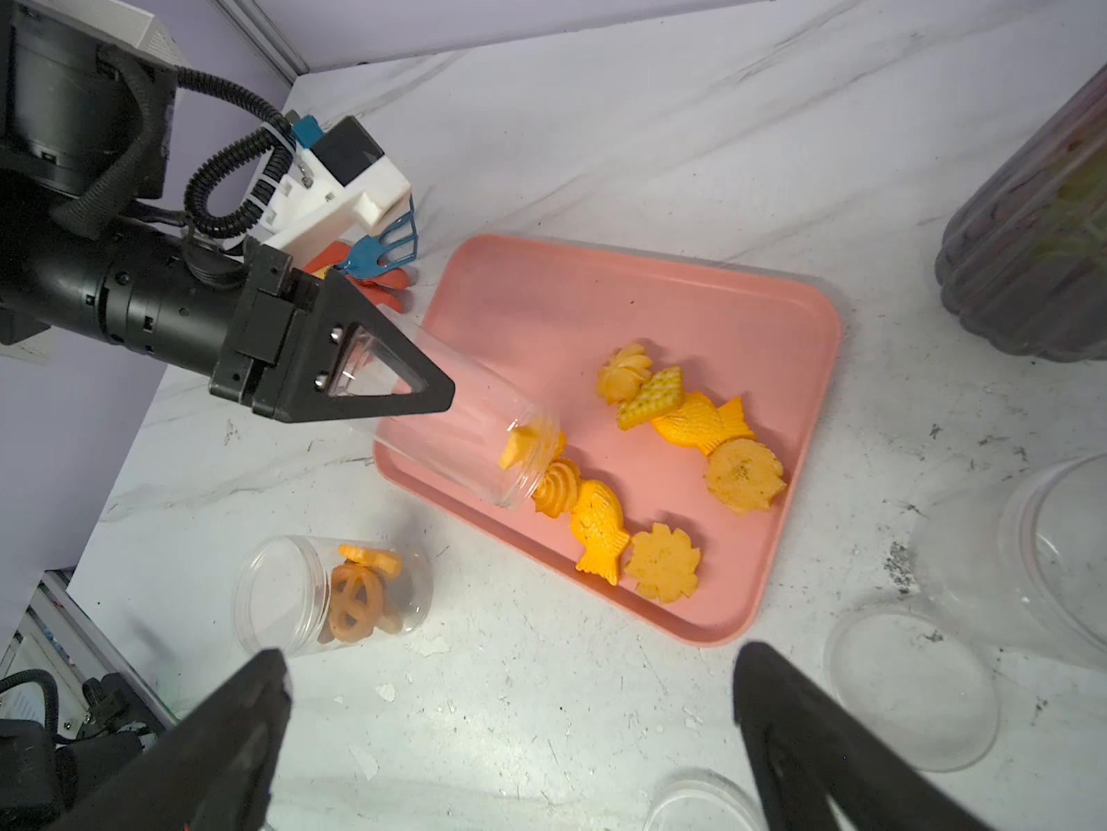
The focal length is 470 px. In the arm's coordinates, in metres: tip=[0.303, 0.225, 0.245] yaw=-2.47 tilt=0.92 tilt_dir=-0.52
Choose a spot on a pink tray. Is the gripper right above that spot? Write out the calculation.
Pink tray: pixel (753, 333)
Where the gripper would land: (667, 626)
Gap right in the picture ≈ 0.072 m
Gap up in the picture ≈ 0.168 m
Picture right, in the arm's axes = (cos(yaw), sin(yaw)) = (cos(-2.47), sin(-2.47)) = (-0.783, -0.622)
Picture up, in the arm's axes = (-sin(yaw), cos(yaw)) = (0.622, -0.783)
Move = gap right * picture right + gap up * picture up = 0.072 * (-0.783, -0.622) + 0.168 * (0.622, -0.783) = (0.048, -0.176) m
New position = tip + move = (0.303, 0.225) + (0.048, -0.176) = (0.351, 0.049) m
Length of the move = sqrt(0.048^2 + (-0.176)^2) = 0.182 m
Lined up (within 0.02 m)? 0.182 >= 0.02, so no
